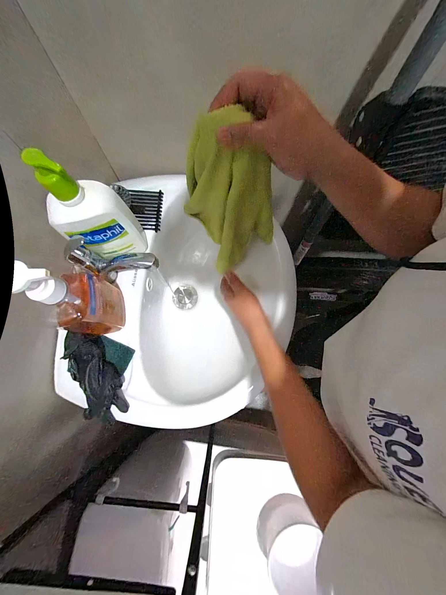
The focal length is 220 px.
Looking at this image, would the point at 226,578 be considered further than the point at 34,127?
Yes

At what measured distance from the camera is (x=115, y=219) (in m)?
0.304

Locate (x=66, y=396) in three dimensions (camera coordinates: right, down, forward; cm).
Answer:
(-26.7, 17.0, 37.3)

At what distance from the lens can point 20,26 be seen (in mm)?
281

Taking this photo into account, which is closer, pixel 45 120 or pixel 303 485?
pixel 303 485

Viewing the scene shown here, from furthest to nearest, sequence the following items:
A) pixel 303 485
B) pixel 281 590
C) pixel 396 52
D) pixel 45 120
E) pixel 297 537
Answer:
pixel 297 537 > pixel 281 590 > pixel 45 120 > pixel 396 52 > pixel 303 485

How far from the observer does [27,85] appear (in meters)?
0.346

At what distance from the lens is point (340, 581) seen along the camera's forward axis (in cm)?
13.8

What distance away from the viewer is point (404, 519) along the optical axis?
13.5cm

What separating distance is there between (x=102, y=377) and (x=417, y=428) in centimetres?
36.9

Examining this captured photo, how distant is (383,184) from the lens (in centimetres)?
24.3

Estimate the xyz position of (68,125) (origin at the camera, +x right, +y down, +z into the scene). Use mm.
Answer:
(-287, -319, 405)

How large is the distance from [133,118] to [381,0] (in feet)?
1.203

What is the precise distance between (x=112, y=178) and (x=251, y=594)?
1.166 meters

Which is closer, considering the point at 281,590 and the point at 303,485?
the point at 303,485

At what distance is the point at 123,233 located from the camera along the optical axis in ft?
1.107

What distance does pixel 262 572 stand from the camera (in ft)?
2.173

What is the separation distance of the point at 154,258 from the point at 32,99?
349mm

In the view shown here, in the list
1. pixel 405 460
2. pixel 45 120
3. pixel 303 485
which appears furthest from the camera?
pixel 45 120

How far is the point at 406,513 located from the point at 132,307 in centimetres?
40.9

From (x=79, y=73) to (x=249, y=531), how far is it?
124.9 centimetres

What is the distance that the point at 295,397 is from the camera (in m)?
0.296

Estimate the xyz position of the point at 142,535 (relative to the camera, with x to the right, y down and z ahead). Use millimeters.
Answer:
(-183, 542, 497)
